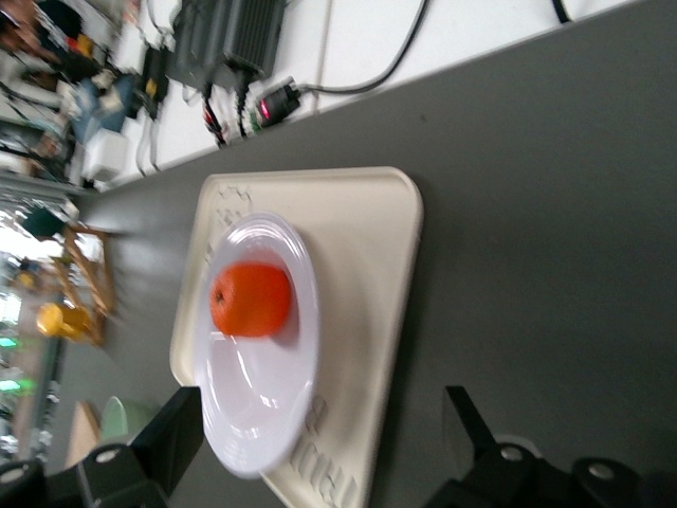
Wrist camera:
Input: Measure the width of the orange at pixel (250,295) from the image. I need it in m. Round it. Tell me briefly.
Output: Around 0.07 metres, I'd say.
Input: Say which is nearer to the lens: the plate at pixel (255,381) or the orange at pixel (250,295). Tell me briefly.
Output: The orange, it seems.
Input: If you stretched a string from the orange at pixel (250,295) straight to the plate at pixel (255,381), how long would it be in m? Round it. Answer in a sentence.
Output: My estimate is 0.11 metres.
